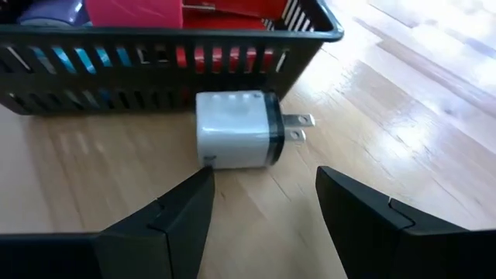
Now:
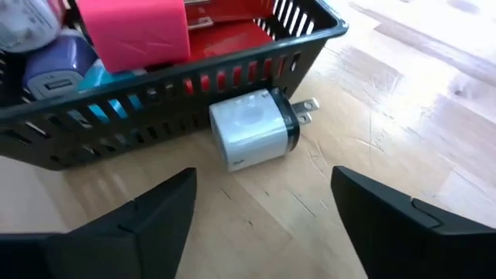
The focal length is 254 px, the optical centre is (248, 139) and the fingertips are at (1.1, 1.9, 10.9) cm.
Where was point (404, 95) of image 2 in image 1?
[398, 107]
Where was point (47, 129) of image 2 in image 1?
[30, 62]
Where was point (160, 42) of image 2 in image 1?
[150, 9]
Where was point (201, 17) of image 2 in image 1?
[206, 2]
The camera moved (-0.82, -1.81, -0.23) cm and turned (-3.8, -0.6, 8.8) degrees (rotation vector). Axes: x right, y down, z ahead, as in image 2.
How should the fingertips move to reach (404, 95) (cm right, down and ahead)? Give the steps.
Same point in image 1: (398, 107)
Lens distortion: small
Corrected for the turn = (398, 107) rotated by (3.8, 0.6, -8.8) degrees = (396, 66)
Shift in y = 66 − 95 = -29 px
Pixels from centre = 66 − 139 = -73 px
Depth = (focal length × move down − pixels from centre × move ahead) / shift = (254 × (-1.81) − (-73) × (-0.23)) / (-29) = (-459.74 − 16.79) / (-29) = -476.53 / (-29) = 16.4 cm
Right of the camera ≈ 10.3 cm
Down from the camera ≈ -2.9 cm
From the fingertips = (right, down, depth) − fingertips = (10.3, -2.9, 16.4) − (1.1, 1.9, 10.9) = (9.2, -4.8, 5.5) cm
Would the fingertips close on that exact spot? no
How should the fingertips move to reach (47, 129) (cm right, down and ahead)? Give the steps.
Same point in image 1: (30, 62)
Lens distortion: small
Corrected for the turn = (30, 62) rotated by (3.8, 0.6, -8.8) degrees = (20, 79)
Shift in y = 79 − 129 = -50 px
Pixels from centre = 79 − 139 = -60 px
Depth = (focal length × move down − pixels from centre × move ahead) / shift = (254 × (-1.81) − (-60) × (-0.23)) / (-50) = (-459.74 − 13.8) / (-50) = -473.54 / (-50) = 9.5 cm
Right of the camera = (x − centre x) × depth / focal length = (47 − 248) × 9.5 / 254 = -7.5 cm
Down from the camera = (y − centre y) × depth / focal length = (129 − 139) × 9.5 / 254 = -0.4 cm
From the fingertips = (right, down, depth) − fingertips = (-7.5, -0.4, 9.5) − (1.1, 1.9, 10.9) = (-8.6, -2.3, -1.4) cm
Would the fingertips close on that exact spot? no
